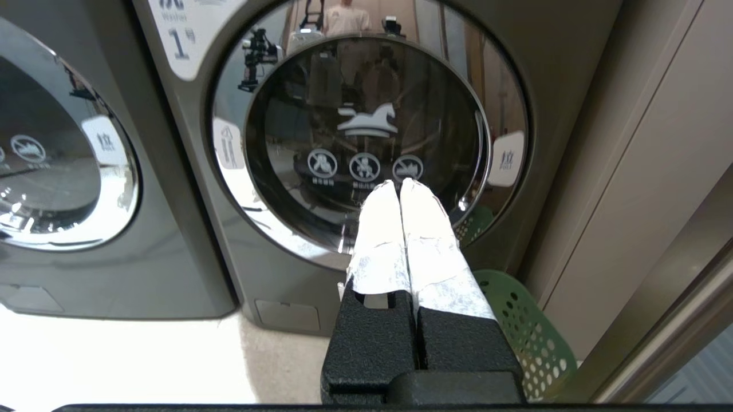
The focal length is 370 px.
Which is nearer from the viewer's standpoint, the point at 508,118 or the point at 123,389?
the point at 508,118

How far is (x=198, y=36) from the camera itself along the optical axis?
527mm

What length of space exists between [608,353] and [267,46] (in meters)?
0.615

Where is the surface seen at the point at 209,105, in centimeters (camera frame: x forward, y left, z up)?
(59.8, 25.5, 16.4)

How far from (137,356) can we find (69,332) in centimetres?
23.2

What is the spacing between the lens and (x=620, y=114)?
55.9 cm

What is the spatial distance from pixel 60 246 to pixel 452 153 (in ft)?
2.879

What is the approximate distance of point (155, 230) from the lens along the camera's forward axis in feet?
2.689

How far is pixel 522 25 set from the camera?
0.488m

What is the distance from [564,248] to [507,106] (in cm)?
33.5

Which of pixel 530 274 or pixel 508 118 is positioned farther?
pixel 530 274

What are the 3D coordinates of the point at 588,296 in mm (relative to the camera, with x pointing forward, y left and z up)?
(767, -447, -182)

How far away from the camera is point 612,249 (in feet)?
2.229

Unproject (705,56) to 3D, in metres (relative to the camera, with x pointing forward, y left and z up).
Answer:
(0.473, -0.425, 0.192)

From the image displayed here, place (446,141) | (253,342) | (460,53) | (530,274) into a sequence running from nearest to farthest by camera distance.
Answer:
(460,53), (446,141), (530,274), (253,342)

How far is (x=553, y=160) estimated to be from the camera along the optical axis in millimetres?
631

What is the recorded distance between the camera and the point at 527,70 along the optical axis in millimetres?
530

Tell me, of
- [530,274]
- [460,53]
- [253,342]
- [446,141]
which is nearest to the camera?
[460,53]

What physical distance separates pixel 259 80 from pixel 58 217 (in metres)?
0.596

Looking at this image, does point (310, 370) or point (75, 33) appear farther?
point (310, 370)

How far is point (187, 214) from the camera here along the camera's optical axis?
81.2 cm

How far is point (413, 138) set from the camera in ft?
2.028

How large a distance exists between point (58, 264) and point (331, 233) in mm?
691
